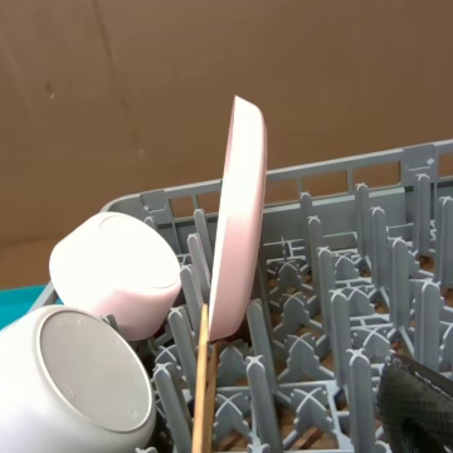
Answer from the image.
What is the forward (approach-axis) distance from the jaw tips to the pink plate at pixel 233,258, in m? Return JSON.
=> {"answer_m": 0.134}
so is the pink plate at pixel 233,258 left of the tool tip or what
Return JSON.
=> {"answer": false}
